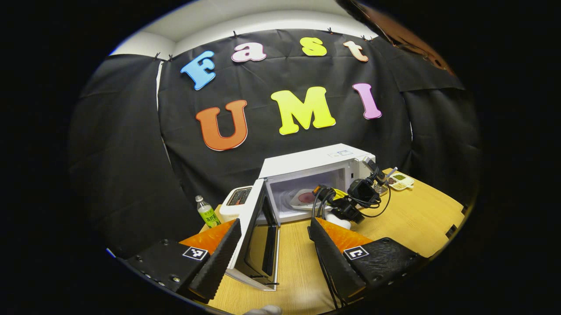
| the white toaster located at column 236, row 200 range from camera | 45.0 centimeters |
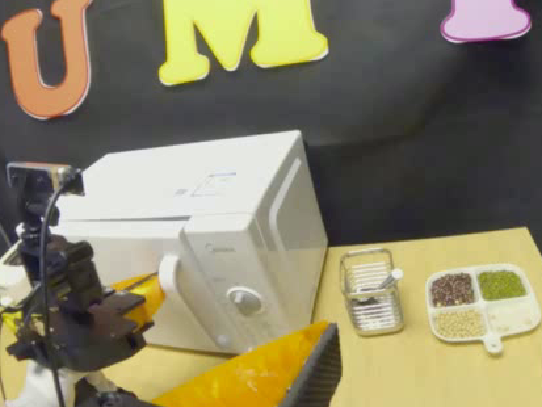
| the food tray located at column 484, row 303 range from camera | 52.4 centimeters |
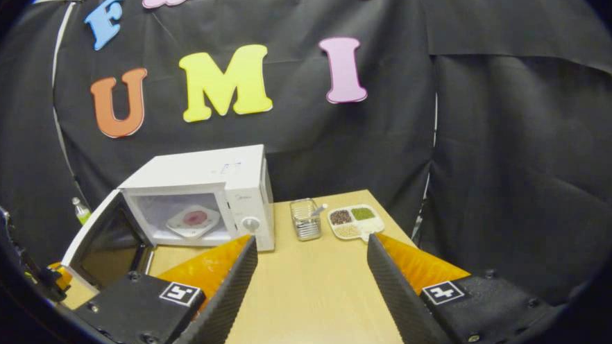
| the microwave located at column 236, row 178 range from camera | 51.8 centimeters |
